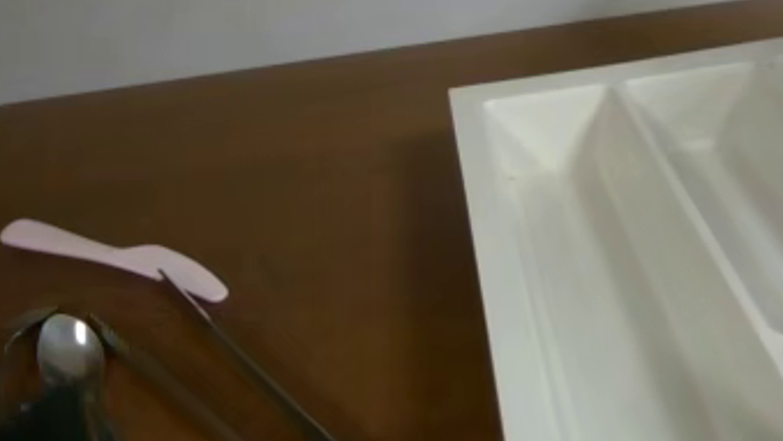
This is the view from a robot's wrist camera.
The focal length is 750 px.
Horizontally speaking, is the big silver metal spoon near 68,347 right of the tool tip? No.
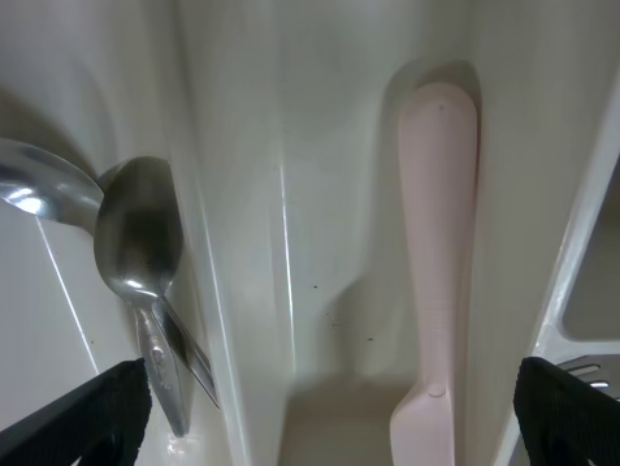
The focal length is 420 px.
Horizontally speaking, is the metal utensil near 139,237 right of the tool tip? No.
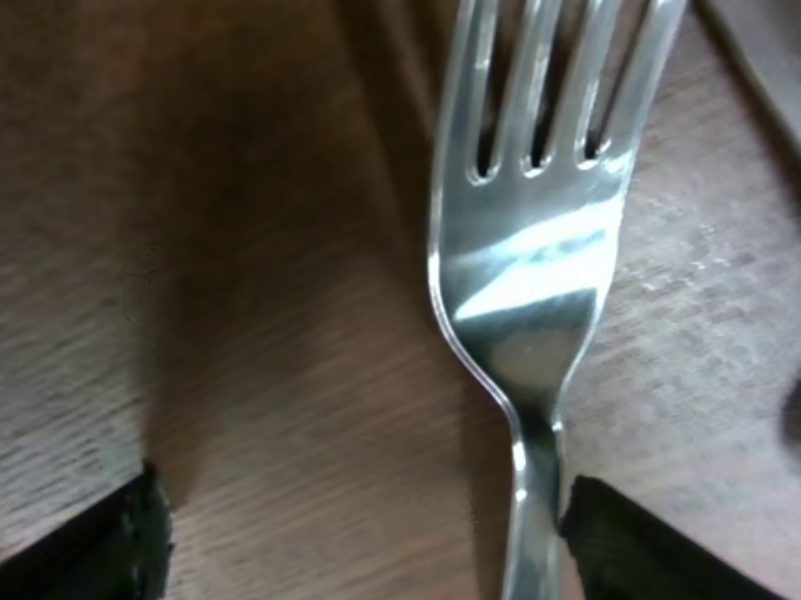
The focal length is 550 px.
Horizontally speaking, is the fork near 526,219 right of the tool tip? Yes.
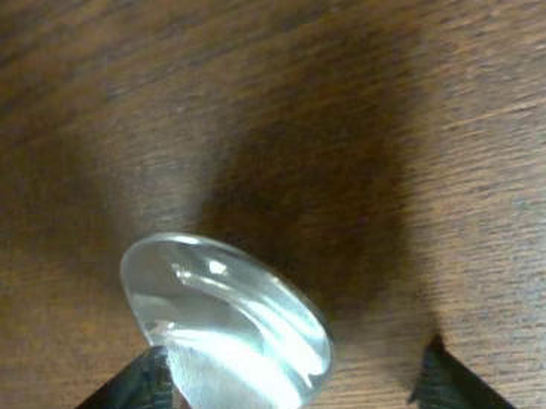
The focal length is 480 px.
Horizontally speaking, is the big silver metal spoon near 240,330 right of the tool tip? No.
